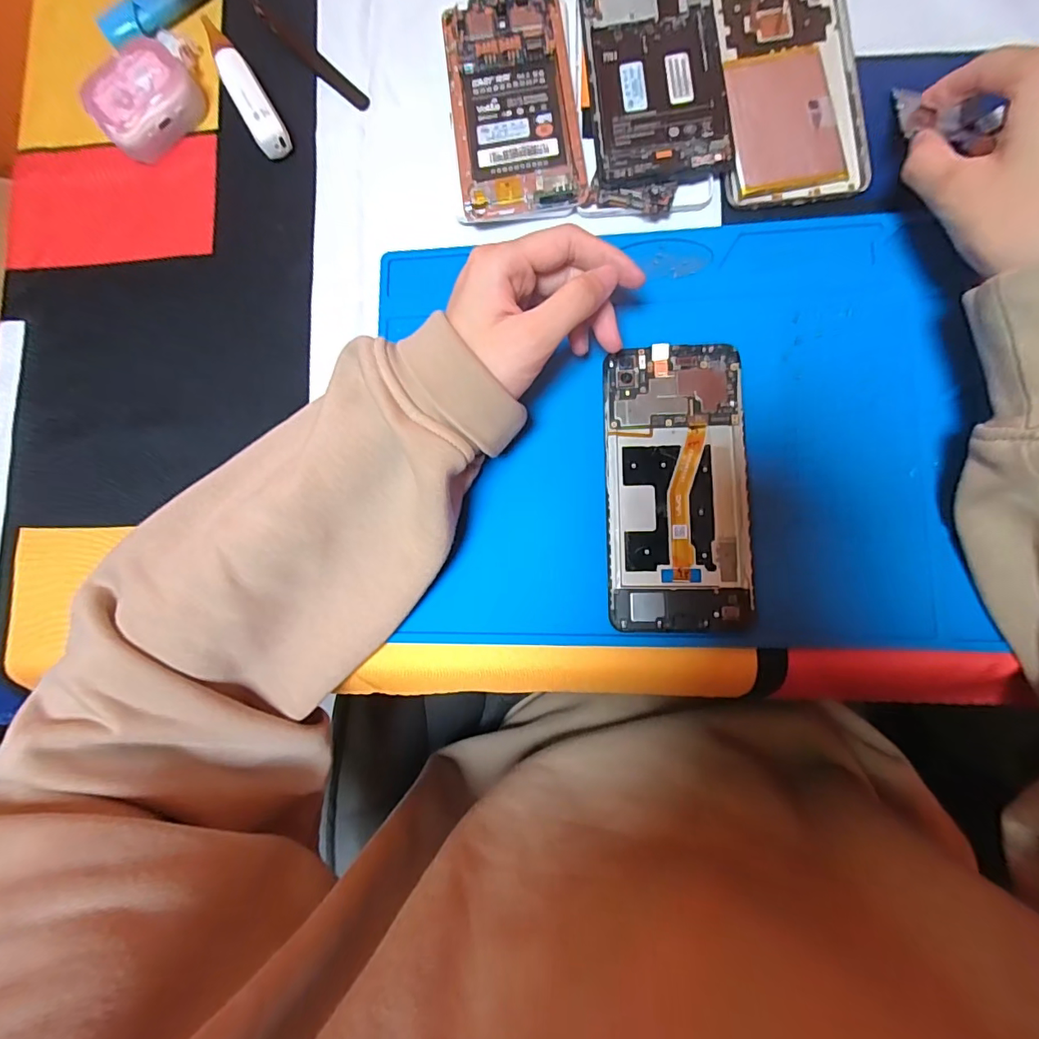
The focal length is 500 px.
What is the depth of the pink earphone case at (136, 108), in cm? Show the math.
Opposite edges: (110, 57), (180, 141)
Physical size parallel to the image plane ≈ 7.0 cm
Apparent size = √((180 - 110)² + (141 - 57)²) = 109 px
Depth = focal length · physical size / apparent size = 500 · 7.0 / 109 = 32.1 cm
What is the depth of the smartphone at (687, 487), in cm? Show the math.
Opposite edges: (674, 344), (682, 631)
Physical size parallel to the image plane ≈ 14.9 cm
Apparent size = √((682 - 674)² + (631 - 344)²) = 287 px
Depth = focal length · physical size / apparent size = 500 · 14.9 / 287 = 26.0 cm
